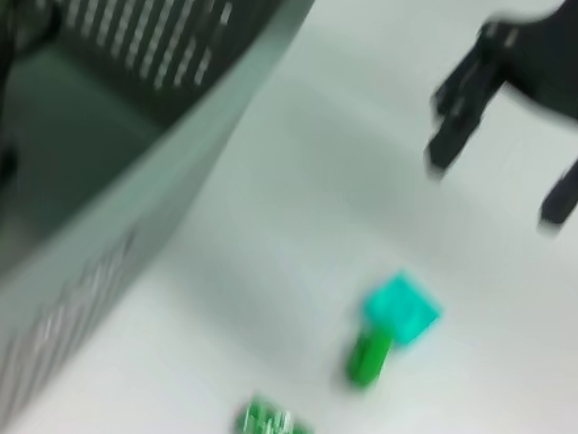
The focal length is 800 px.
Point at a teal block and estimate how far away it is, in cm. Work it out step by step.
Location: (398, 307)
Edge pixels: (379, 290), (422, 332)
Size in the image = sqrt((422 - 379)^2 + (332 - 290)^2) = 60 px
Actual size: about 2.9 cm
Distance = focal length * actual size / size in the image = 800 * 2.9 / 60 = 38.7 cm
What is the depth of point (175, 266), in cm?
39.0
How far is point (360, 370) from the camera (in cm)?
37.0
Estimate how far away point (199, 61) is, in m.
0.404
